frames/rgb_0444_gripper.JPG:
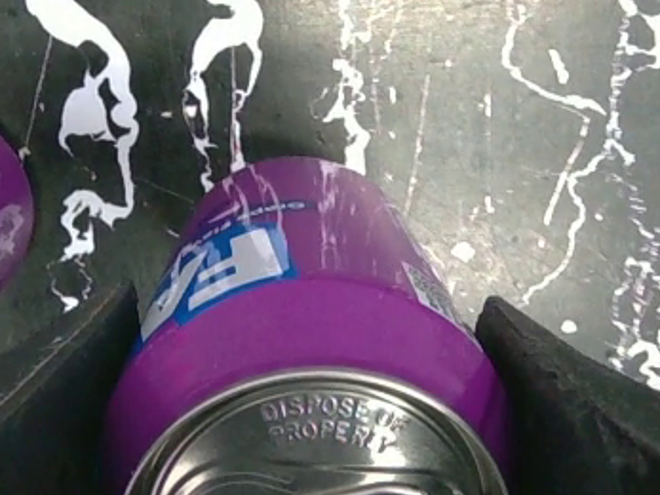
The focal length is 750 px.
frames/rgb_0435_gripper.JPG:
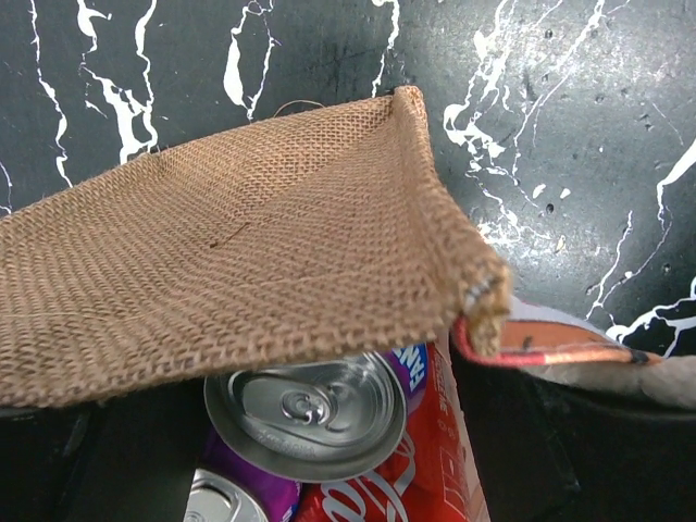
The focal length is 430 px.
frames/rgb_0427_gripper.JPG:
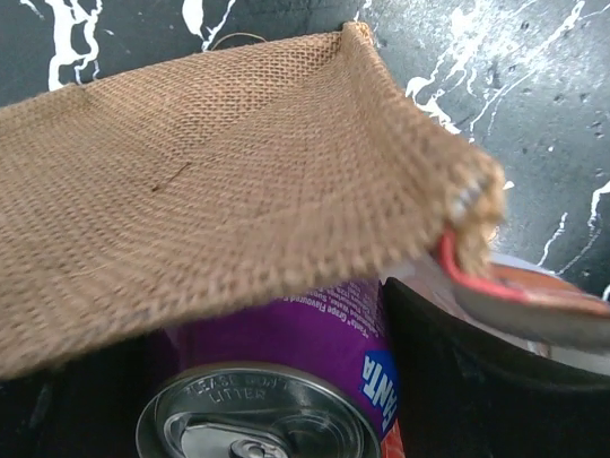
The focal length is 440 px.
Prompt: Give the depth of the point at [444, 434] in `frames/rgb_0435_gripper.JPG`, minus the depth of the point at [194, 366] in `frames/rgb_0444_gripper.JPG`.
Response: 0.065 metres

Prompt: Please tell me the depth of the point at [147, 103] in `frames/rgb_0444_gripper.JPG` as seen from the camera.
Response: About 0.213 metres

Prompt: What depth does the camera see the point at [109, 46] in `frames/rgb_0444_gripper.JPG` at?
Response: About 0.206 metres

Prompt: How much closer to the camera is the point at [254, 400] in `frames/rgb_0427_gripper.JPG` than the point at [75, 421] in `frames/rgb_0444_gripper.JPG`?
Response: 0.022 metres

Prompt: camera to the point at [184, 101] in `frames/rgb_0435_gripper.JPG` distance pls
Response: About 0.194 metres

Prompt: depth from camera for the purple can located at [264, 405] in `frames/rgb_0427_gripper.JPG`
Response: About 0.081 metres

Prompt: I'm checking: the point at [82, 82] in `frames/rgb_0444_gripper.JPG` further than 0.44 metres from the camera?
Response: No

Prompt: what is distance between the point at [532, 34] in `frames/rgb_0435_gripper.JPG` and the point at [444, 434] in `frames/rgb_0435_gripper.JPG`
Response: About 0.161 metres

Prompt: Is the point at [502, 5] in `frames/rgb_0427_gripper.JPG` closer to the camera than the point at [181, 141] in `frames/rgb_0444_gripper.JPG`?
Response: Yes

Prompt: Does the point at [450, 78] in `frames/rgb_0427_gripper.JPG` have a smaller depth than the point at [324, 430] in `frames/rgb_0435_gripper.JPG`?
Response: No

